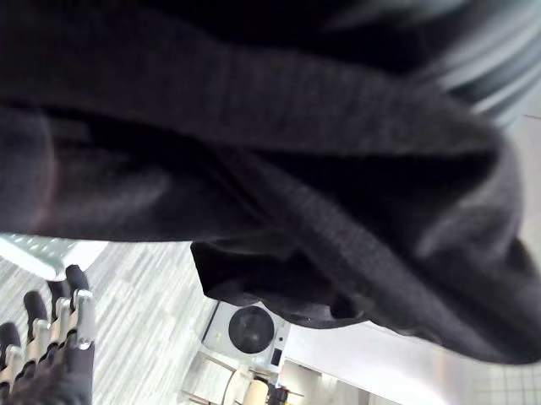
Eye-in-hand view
> Work out how far the point at (45, 82) is from the camera's viewpoint.
1.9 inches
> In the actual world, the point at (353, 224) is how far from the point at (504, 355)?
2.5 inches
> Report the depth value at the point at (97, 229).
2.7 inches
